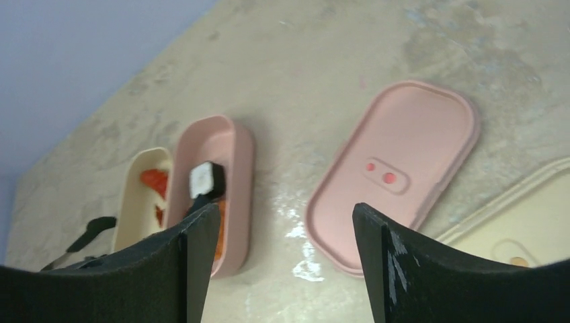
1. If the pink lid at (396, 167) and the beige lid at (525, 228) are sorted by x with reverse=True, which ends up last, the beige lid at (525, 228) or the pink lid at (396, 167)?
the pink lid
2. If the screen darkens row by row starting at the bottom, which of the beige lid at (525, 228) or the pink lid at (396, 167) goes dark first?
the beige lid
3. Scrolling through this picture from its lower end, which of the pink lid at (396, 167) or the beige lid at (525, 228) do you come across first?
the beige lid
4. Would shoving the pink lid at (396, 167) leftward bring it closer to the middle of the picture?
yes
5. Which thirds line would the beige lid at (525, 228) have to cross the centre of the frame to reach: right or left?
left
